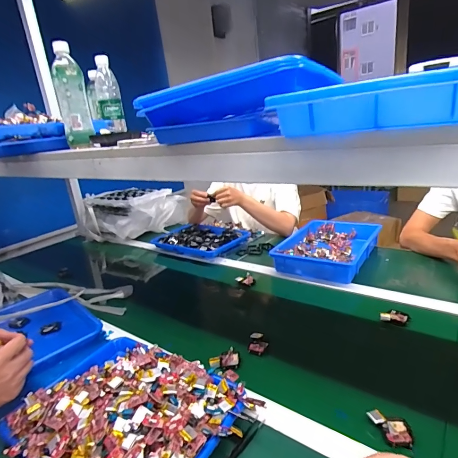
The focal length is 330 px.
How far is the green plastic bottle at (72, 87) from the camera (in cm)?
73.8
